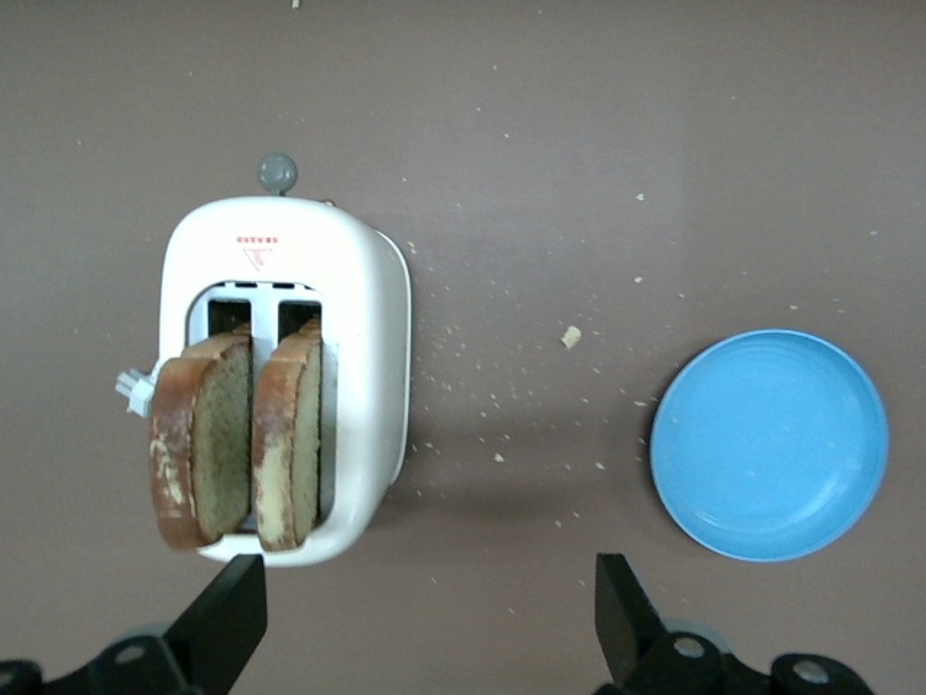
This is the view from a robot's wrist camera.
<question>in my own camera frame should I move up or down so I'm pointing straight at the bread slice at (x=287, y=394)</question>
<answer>up</answer>
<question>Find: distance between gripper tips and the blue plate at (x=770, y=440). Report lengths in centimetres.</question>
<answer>42.3</answer>
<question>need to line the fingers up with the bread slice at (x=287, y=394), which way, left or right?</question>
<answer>left</answer>
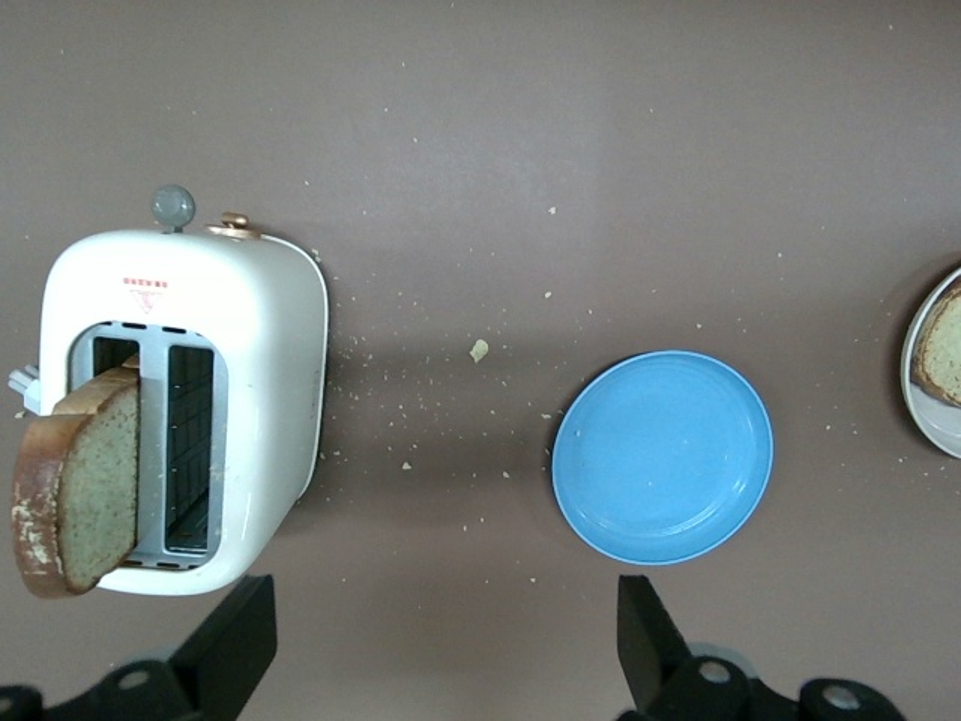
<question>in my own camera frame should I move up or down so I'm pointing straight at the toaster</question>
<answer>up</answer>
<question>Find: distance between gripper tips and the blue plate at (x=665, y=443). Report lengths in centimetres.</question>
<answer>40.5</answer>
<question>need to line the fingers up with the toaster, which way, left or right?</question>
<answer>left</answer>
